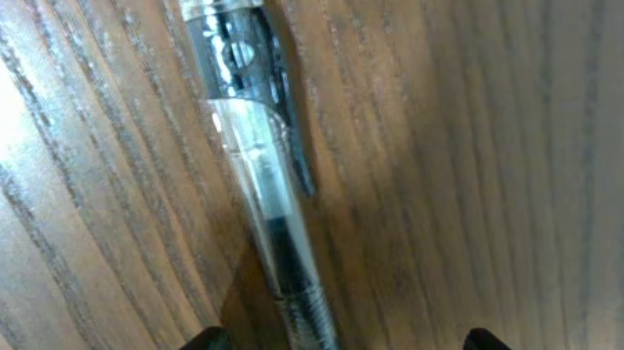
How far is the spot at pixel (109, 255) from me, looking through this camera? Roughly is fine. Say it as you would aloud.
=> nine centimetres
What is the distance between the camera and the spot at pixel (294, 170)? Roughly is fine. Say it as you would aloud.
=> nine centimetres
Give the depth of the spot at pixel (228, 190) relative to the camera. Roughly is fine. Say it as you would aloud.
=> nine centimetres
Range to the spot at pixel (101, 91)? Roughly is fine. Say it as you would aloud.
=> eight centimetres
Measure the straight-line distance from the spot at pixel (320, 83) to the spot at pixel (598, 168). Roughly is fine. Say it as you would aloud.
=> seven centimetres
